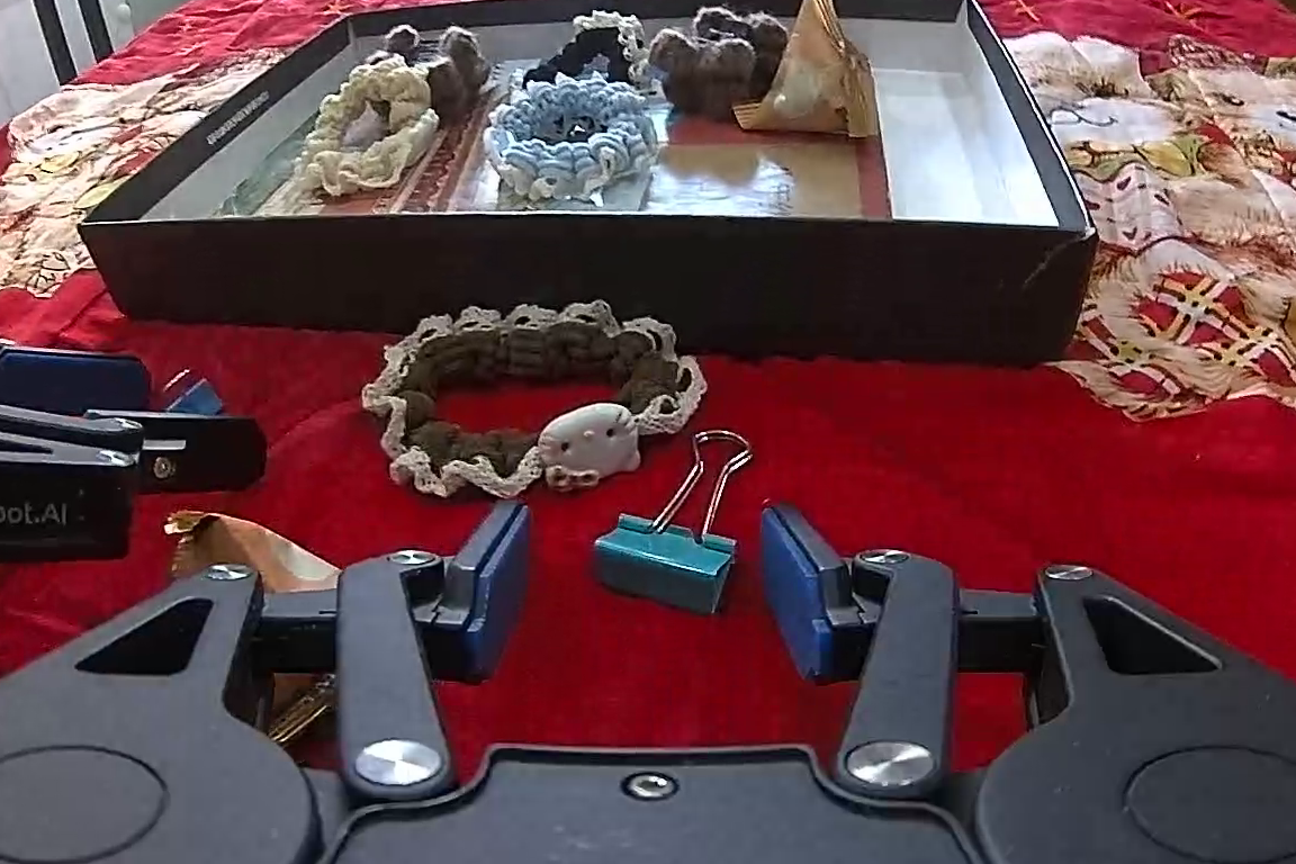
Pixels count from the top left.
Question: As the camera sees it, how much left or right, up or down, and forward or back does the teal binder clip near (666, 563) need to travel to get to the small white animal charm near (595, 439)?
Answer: Left by 1.5 centimetres, up by 2.0 centimetres, forward by 3.0 centimetres

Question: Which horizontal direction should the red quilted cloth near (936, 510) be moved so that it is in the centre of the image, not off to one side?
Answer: Left

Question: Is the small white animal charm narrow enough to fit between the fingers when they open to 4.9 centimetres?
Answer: Yes

